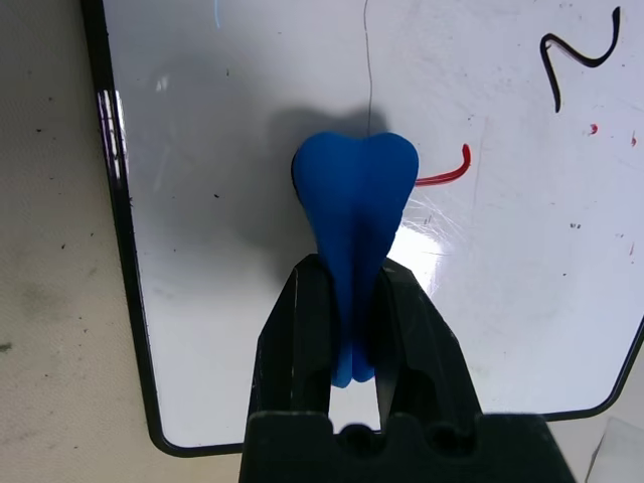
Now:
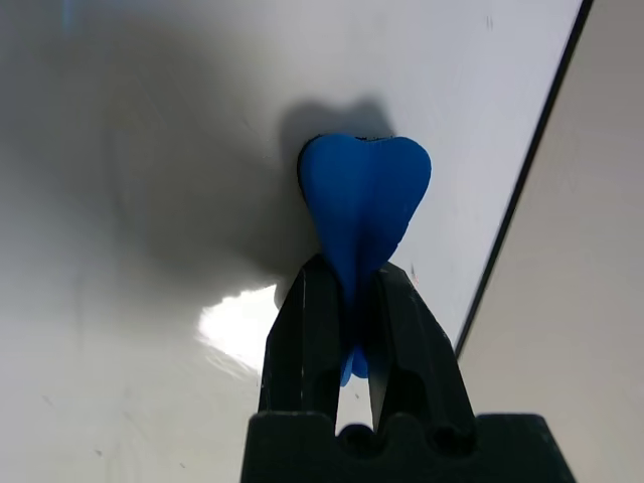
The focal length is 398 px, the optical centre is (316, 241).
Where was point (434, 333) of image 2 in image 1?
on the gripper
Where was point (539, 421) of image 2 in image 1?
on the gripper
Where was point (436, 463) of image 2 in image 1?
on the gripper
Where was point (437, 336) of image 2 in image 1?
on the gripper
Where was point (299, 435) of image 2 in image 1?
on the gripper
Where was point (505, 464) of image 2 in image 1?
on the gripper
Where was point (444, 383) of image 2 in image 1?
on the gripper
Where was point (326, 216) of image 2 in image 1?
moved
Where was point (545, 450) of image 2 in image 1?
on the gripper
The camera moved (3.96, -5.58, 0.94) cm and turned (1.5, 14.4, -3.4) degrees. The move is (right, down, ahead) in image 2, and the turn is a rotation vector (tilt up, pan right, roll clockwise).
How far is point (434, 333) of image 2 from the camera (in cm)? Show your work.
Match in image 1: it moves with the camera, so can't triangulate
Depth by eye ≈ 8.8 cm
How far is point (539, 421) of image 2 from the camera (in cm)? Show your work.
Match in image 1: it moves with the camera, so can't triangulate
Depth by eye ≈ 6.5 cm
